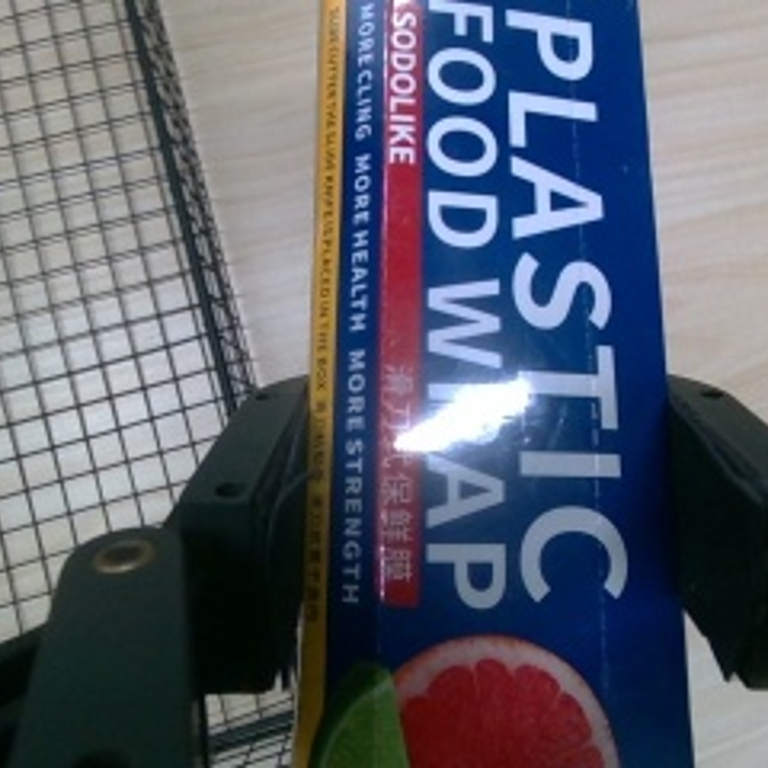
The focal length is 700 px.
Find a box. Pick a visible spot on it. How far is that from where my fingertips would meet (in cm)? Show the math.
Where the fingertips would meet: at (475, 430), depth ≈ 11.4 cm
Box: at (494, 635), depth ≈ 7.9 cm
Forward = object depth - fingertip depth = 7.9 - 11.4 = -3.5 cm
Right of the fingertips ≈ -0.1 cm
Down from the fingertips ≈ 2.1 cm
Straight-line distance = √(forward² + right² + down²) = √((-3.5)² + (-0.1)² + 2.1²) = 4.1 cm
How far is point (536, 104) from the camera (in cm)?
9.7
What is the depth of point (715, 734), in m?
0.27
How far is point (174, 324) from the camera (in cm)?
26.8
